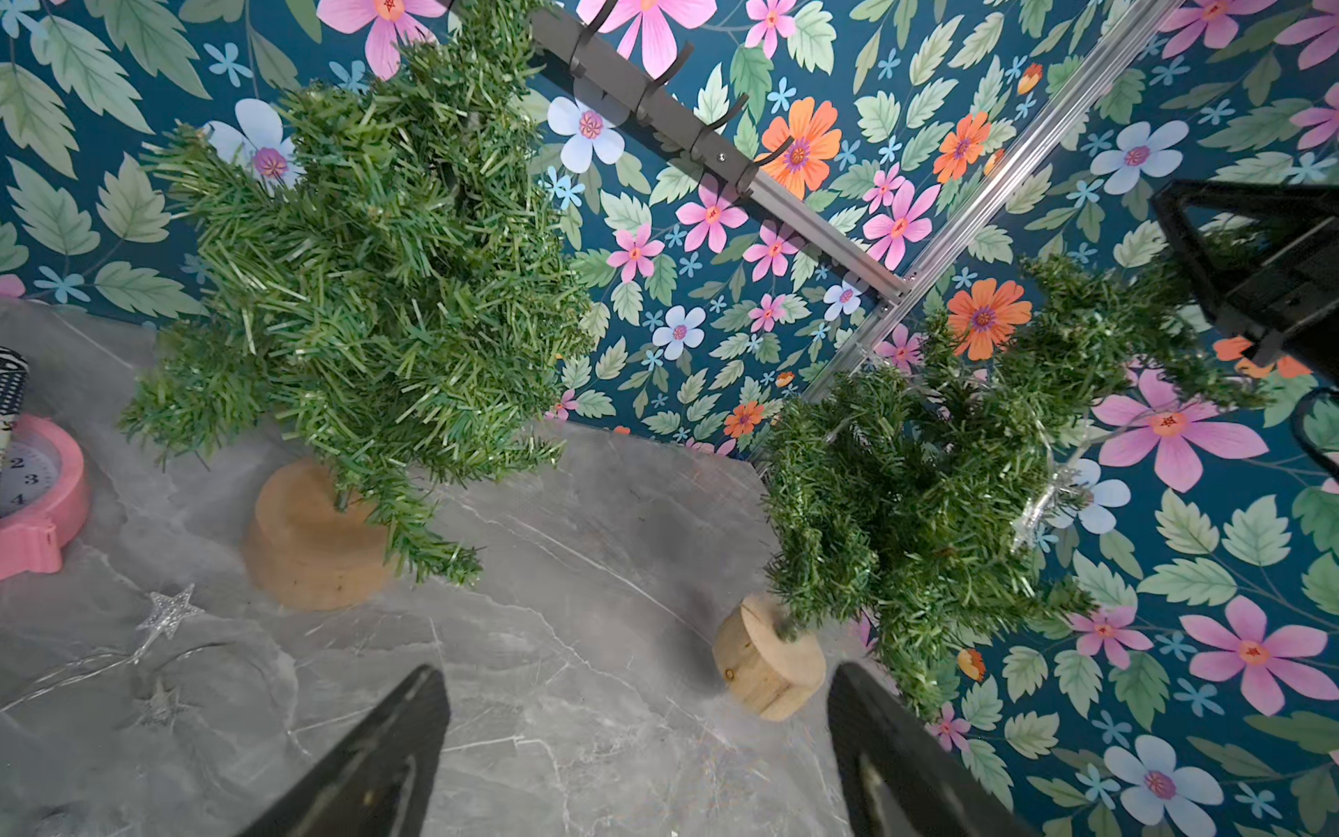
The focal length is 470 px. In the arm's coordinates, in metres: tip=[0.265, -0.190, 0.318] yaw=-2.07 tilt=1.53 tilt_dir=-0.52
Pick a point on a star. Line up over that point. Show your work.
Star: at (174, 608)
Where the gripper would land: below the image
Gap right in the image ≈ -0.182 m
Gap up in the image ≈ 0.154 m
Image right, in the arm's axes = (cos(yaw), sin(yaw)) = (cos(-2.07), sin(-2.07)) = (-0.479, -0.878)
Image up, in the arm's axes = (-sin(yaw), cos(yaw)) = (0.878, -0.479)
Move = gap right × image right + gap up × image up = -0.182 × (-0.479, -0.878) + 0.154 × (0.878, -0.479) = (0.222, 0.086) m
Goal = tip + move = (0.265, -0.190) + (0.222, 0.086) = (0.487, -0.104) m
Length of the move = √(0.222² + 0.086²) = 0.238 m
Lined up to begin with (within 0.02 m)? 0.238 ≥ 0.02, so no
